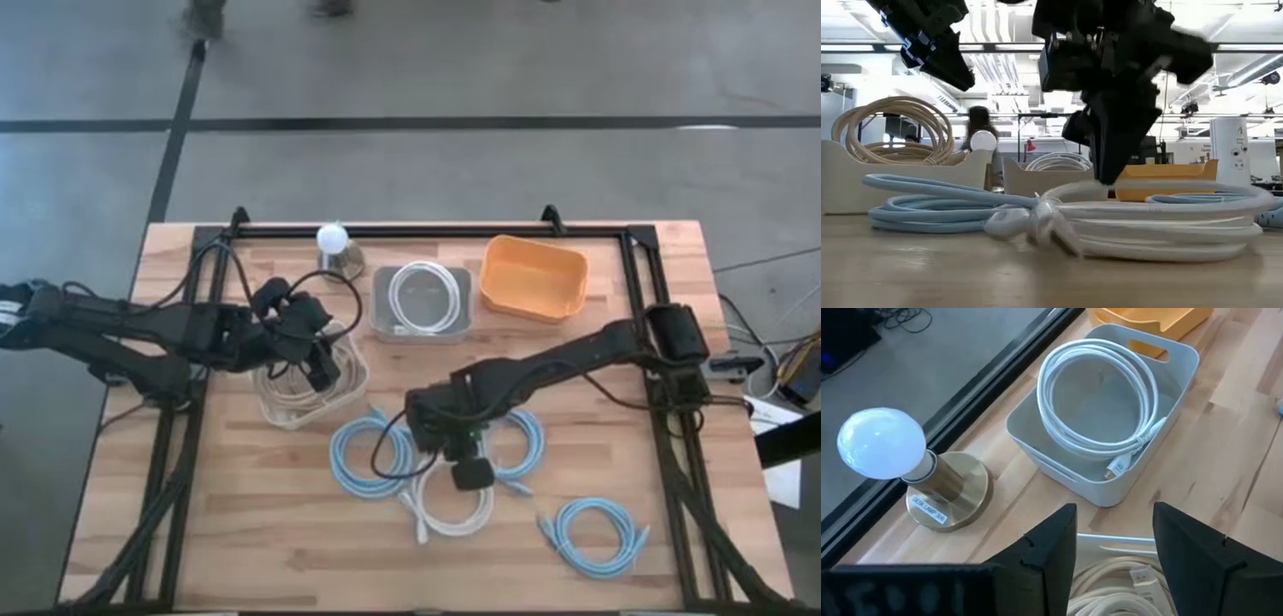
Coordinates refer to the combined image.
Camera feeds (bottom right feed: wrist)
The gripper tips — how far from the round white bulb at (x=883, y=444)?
7.9in
